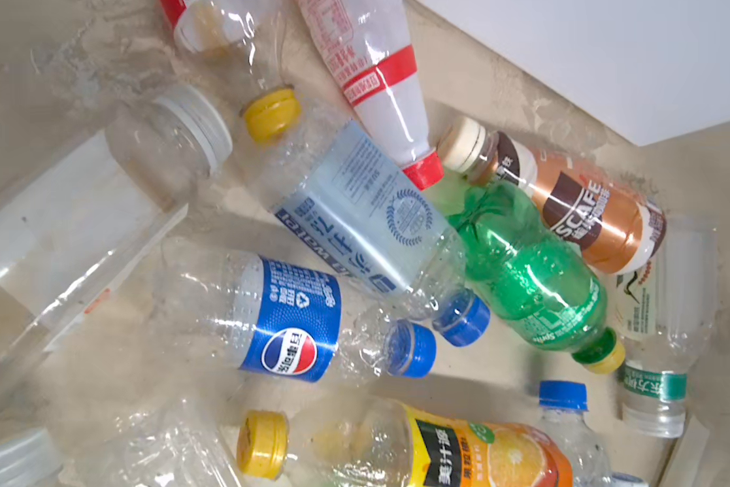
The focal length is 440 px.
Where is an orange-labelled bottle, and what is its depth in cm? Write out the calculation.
Location: (594, 212)
Edge pixels: (454, 123), (652, 254)
Size in pixels = sqrt((652 - 454)^2 + (254 - 123)^2) = 237 px
True size: about 16.0 cm
Depth = focal length * true size / size in pixels = 440 * 16.0 / 237 = 29.7 cm
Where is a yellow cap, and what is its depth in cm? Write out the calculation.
Location: (263, 435)
Edge pixels: (238, 439), (287, 448)
Size in pixels = sqrt((287 - 238)^2 + (448 - 439)^2) = 50 px
True size: about 2.4 cm
Depth = focal length * true size / size in pixels = 440 * 2.4 / 50 = 21.1 cm
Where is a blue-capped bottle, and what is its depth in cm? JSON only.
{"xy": [249, 312], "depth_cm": 19.6}
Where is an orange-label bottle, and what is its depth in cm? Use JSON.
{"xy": [489, 470], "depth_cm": 24.5}
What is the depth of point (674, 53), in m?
0.284
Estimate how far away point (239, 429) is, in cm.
25.1
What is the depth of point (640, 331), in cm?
33.7
